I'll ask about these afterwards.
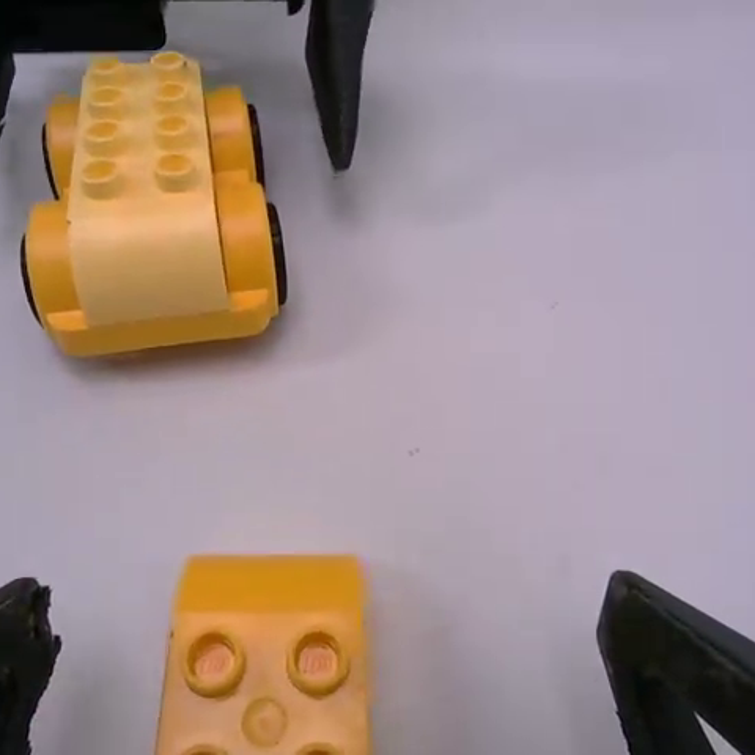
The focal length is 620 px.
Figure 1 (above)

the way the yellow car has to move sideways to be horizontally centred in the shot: right.
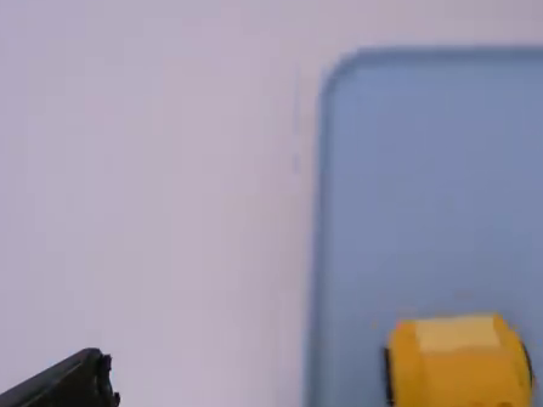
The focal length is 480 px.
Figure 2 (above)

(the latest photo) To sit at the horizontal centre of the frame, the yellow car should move left.
